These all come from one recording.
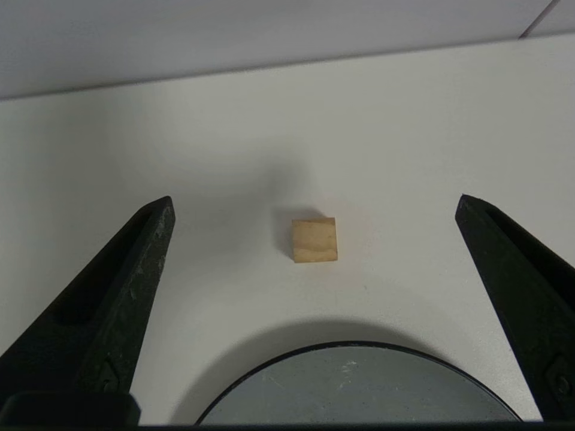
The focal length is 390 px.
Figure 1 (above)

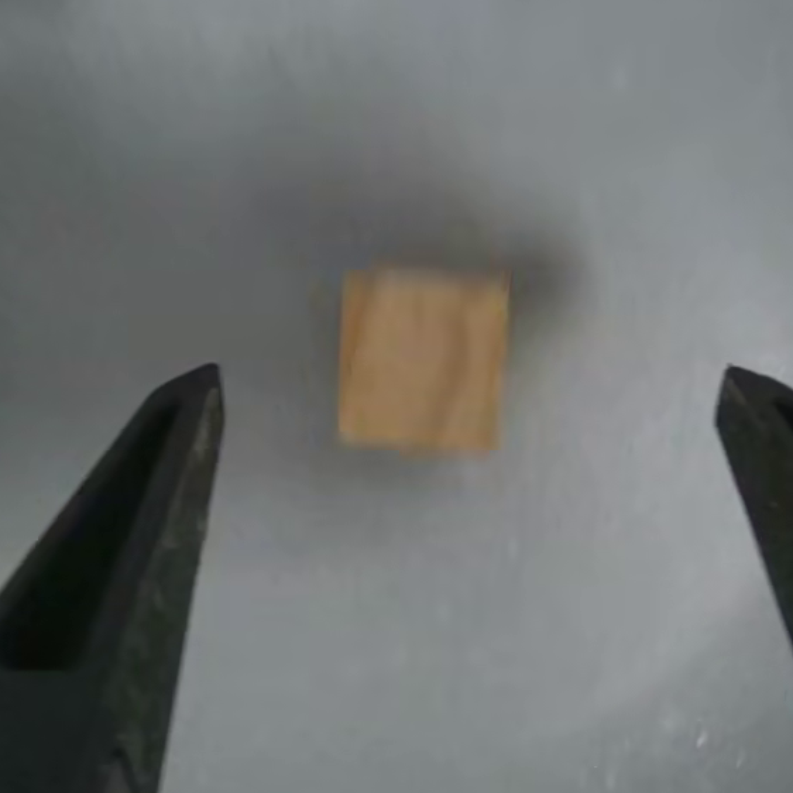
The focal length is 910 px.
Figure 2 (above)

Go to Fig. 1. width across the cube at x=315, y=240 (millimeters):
27
